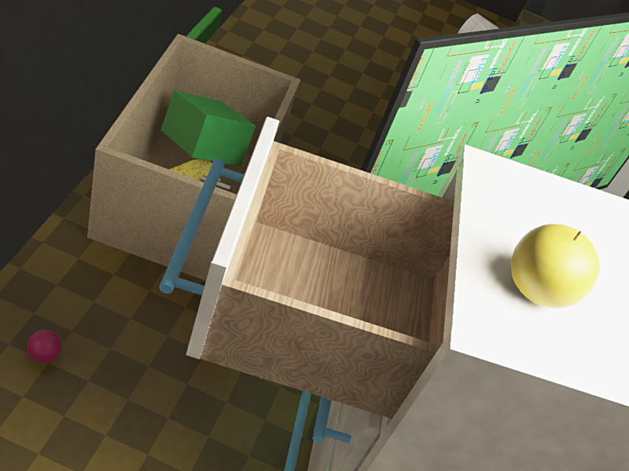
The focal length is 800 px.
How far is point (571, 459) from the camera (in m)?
0.631
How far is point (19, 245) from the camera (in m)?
2.090
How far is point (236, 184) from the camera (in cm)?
127.8
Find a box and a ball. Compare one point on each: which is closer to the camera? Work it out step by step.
Box: at (207, 128), depth ≈ 110.6 cm
Ball: at (44, 345), depth ≈ 95.4 cm
Compare the depths: 95.4 < 110.6
Closer: ball
